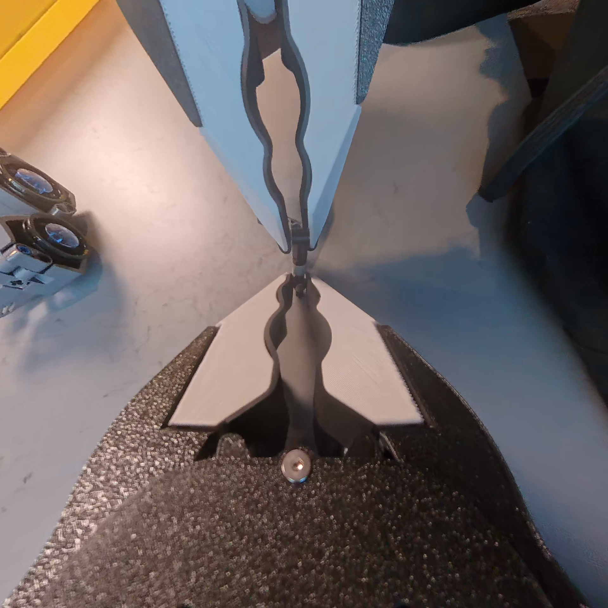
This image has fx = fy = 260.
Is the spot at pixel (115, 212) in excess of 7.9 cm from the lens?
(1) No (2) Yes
(2)
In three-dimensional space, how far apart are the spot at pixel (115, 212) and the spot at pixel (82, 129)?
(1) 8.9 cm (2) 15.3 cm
(1)
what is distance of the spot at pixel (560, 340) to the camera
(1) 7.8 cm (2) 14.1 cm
(2)
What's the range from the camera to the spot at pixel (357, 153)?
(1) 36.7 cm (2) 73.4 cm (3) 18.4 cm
(3)
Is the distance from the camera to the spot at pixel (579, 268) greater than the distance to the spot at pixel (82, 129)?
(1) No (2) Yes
(1)
